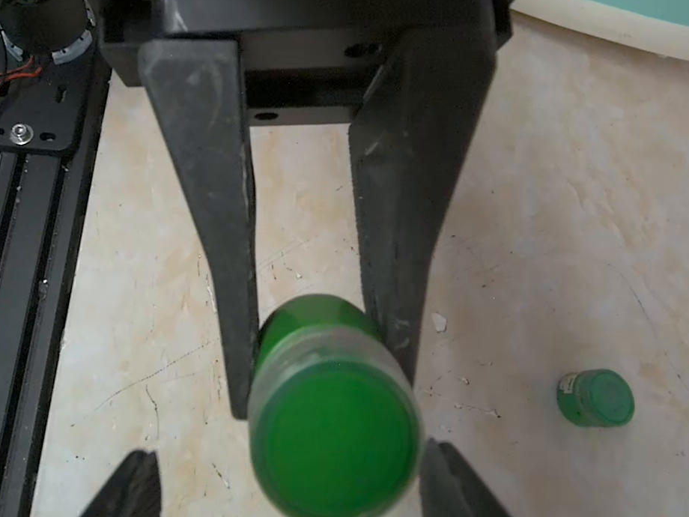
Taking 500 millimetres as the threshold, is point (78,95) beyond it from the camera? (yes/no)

No

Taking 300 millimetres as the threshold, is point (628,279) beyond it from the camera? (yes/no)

Yes

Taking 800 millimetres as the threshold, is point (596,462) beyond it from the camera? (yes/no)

No

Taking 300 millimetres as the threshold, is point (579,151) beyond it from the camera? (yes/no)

Yes

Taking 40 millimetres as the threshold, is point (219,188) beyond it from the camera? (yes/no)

Yes

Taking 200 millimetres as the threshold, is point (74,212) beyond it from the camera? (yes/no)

Yes

